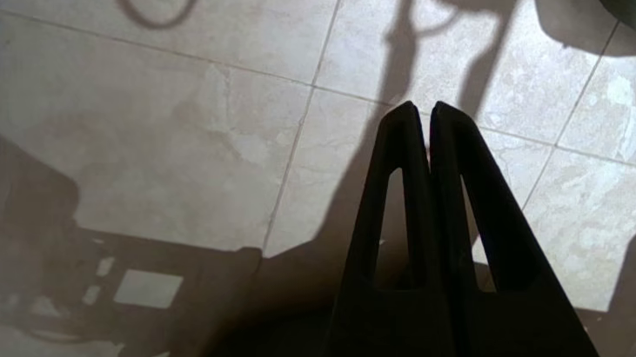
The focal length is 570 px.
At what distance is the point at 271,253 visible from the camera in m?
0.709

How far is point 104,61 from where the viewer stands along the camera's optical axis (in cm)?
57.2

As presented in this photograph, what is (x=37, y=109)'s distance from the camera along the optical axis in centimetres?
59.3

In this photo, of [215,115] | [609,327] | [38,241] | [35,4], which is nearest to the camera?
[35,4]

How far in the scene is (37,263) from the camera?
0.689 meters

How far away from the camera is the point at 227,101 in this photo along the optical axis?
603 millimetres

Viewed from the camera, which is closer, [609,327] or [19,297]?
[19,297]

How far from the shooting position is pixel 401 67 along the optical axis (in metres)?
0.599

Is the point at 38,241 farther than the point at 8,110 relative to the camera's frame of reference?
Yes

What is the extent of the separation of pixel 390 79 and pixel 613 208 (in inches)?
14.41

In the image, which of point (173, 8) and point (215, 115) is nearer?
point (173, 8)

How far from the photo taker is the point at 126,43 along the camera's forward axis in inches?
22.27

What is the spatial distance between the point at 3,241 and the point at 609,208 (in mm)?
738

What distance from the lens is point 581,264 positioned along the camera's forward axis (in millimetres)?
764

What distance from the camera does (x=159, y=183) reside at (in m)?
0.648

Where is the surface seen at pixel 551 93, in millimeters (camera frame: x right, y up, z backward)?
(269, 99, -626)

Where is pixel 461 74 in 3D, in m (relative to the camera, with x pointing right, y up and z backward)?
(0.158, 0.116, -0.607)

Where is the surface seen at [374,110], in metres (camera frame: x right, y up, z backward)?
(0.063, 0.076, -0.622)

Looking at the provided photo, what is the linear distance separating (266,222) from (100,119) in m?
0.215

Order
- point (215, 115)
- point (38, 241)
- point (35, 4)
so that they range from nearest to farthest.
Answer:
point (35, 4)
point (215, 115)
point (38, 241)

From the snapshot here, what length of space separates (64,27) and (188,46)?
4.46 inches

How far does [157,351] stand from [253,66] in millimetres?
415

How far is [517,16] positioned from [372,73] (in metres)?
0.166
